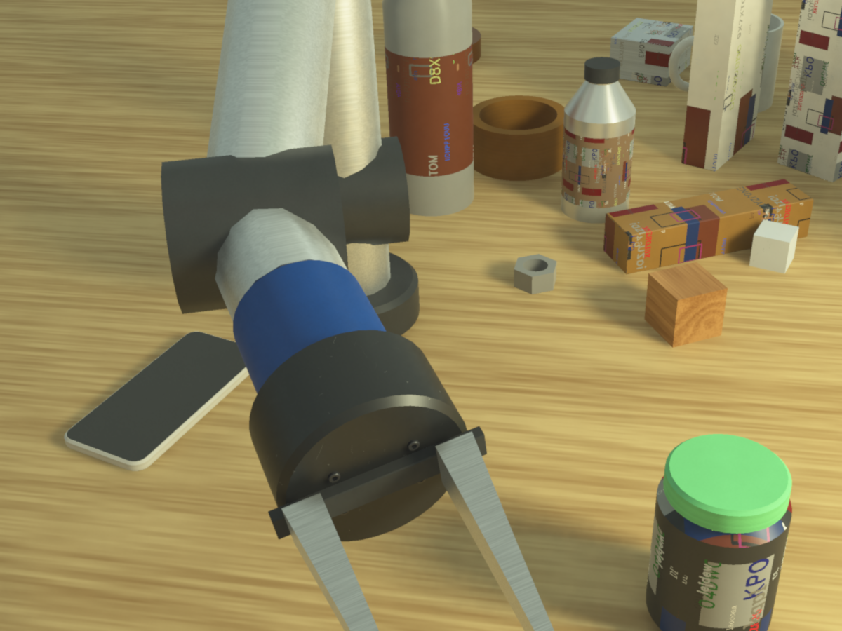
| point <377, 62>/the bottle at <597, 144> closer to camera | The bottle at <597, 144>. |
| the jar at <718, 535> depth estimate | 0.535 m. |
| range point <626, 161> to the bottle at <597, 144> | 0.036 m. |
| the box at <649, 50> vs point <310, 95> nearer | Point <310, 95>. |
